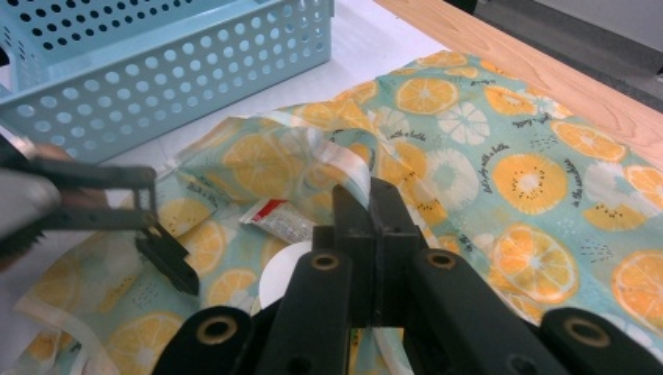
Along the viewing axis, the spot at column 318, row 16 lies beyond the spot at column 185, row 239 by seven centimetres.
Between the spot at column 533, row 261 and the spot at column 352, row 36, the greater distance from the camera belongs to the spot at column 352, row 36.
The spot at column 99, row 249 lies at roughly twenty-two centimetres from the camera.
The distance from the camera to the spot at column 407, row 264 is eight centimetres.
As the crow flies, the spot at column 318, row 16 to the spot at column 352, row 36 is eight centimetres.
The distance from the spot at column 185, row 239 to the spot at column 407, row 264 is twenty-one centimetres.
A straight line from the spot at column 533, row 261 to the spot at column 88, row 358 would be twenty-eight centimetres long.
As far as I can tell, the spot at column 88, row 358 is twenty centimetres from the camera.
